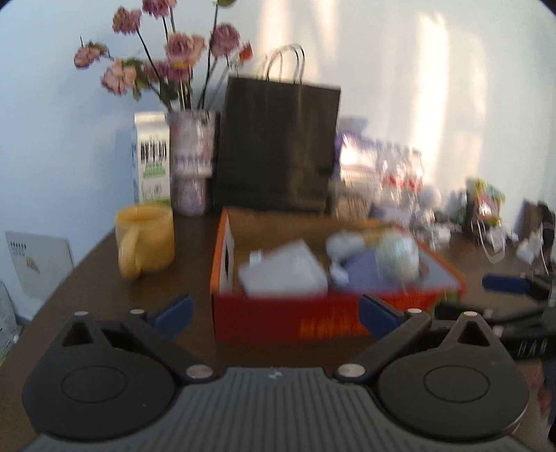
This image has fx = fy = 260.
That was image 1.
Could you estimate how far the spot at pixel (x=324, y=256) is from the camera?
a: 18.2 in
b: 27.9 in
a
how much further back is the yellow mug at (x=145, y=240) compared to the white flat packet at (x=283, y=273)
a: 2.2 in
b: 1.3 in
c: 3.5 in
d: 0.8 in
a
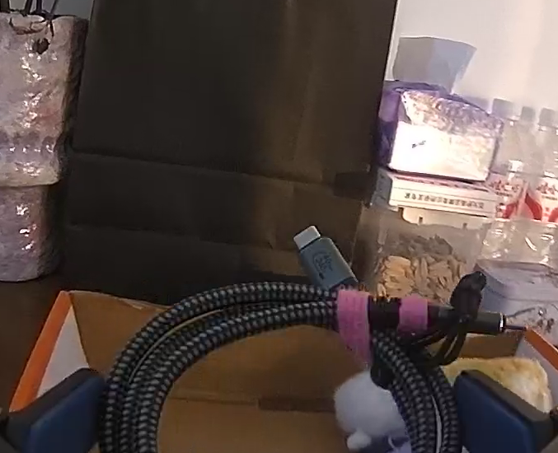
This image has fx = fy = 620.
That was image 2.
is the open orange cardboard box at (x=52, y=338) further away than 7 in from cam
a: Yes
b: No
a
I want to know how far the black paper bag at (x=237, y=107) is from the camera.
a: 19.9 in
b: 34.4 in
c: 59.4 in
a
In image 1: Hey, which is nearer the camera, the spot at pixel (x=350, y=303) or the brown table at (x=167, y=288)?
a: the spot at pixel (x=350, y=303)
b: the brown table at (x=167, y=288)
a
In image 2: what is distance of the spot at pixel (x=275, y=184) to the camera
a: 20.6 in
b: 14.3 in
a
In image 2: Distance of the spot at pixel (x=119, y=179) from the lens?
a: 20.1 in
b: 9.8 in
a
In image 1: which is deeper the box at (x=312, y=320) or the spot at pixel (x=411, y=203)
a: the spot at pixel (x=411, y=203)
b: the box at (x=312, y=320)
a
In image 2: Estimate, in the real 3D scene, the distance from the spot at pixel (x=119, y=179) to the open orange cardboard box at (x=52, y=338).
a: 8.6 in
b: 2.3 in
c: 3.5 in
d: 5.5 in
a
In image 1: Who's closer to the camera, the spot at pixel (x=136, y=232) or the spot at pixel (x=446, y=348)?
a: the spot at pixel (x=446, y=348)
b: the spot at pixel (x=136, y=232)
a
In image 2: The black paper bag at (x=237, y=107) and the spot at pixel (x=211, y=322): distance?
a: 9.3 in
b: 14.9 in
b
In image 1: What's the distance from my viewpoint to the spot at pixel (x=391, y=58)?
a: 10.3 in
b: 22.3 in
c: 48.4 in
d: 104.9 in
b
